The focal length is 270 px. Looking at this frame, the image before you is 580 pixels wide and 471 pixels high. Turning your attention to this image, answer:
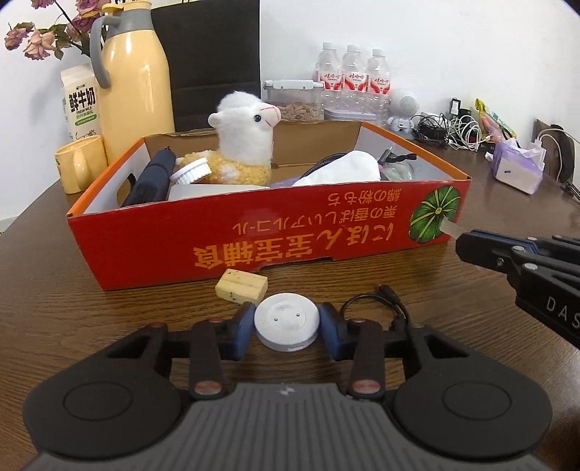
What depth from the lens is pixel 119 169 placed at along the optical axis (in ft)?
0.744

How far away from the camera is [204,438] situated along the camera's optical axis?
0.042m

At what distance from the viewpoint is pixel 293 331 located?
0.448ft

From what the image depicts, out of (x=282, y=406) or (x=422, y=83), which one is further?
(x=422, y=83)

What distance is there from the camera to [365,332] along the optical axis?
9.4 cm

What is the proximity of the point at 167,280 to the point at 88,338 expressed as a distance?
77 millimetres

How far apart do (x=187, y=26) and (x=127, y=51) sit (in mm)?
171

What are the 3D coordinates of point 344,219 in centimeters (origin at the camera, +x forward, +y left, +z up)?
(18.8, -3.9, 1.6)

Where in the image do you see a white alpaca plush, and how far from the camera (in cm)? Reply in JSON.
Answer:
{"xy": [245, 140], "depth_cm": 23.8}

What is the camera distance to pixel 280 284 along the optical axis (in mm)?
194

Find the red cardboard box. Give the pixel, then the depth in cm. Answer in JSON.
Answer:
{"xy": [261, 240], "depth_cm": 18.3}

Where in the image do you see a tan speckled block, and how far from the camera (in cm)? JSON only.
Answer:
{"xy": [241, 285], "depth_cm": 17.8}

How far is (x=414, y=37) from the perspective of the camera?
20.19 inches

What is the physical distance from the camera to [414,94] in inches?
22.41

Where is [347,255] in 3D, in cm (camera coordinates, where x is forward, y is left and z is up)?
(21.3, -4.6, -1.1)

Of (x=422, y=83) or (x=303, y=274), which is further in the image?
(x=422, y=83)

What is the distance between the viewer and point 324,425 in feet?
0.154

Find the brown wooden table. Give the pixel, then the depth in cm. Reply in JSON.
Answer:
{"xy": [472, 326], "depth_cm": 15.7}

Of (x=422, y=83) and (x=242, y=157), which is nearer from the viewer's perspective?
(x=242, y=157)

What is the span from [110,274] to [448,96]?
88.2 centimetres

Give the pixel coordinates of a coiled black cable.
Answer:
(374, 303)

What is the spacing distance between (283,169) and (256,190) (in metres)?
0.231
